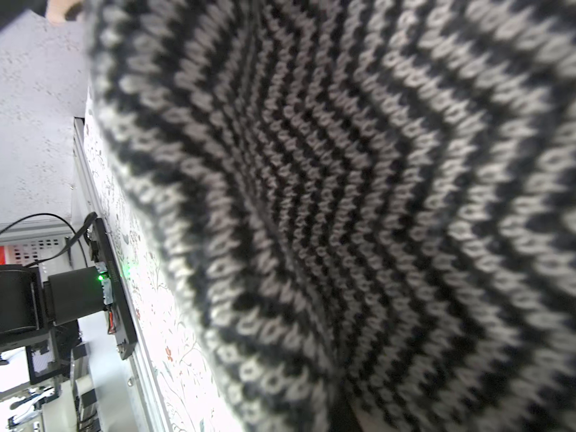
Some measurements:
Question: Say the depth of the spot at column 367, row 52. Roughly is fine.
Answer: The distance between the lens and the spot at column 367, row 52 is 6 cm.

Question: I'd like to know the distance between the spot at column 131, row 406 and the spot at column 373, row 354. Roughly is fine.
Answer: distance from the spot at column 131, row 406 to the spot at column 373, row 354 is roughly 47 cm

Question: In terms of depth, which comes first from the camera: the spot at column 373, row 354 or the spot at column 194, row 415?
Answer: The nearer to the camera, of the spot at column 373, row 354 and the spot at column 194, row 415, is the spot at column 373, row 354.

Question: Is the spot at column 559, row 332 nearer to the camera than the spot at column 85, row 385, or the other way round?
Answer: From the camera's viewpoint, the closer of the spot at column 85, row 385 and the spot at column 559, row 332 is the spot at column 559, row 332.

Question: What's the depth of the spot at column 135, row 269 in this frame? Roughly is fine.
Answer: The distance from the camera to the spot at column 135, row 269 is 32 cm.

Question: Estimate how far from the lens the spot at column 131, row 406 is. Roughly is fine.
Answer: Along the camera's viewing axis, the spot at column 131, row 406 is 39 cm out.

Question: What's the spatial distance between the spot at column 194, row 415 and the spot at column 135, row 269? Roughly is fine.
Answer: The distance from the spot at column 194, row 415 to the spot at column 135, row 269 is 17 cm.

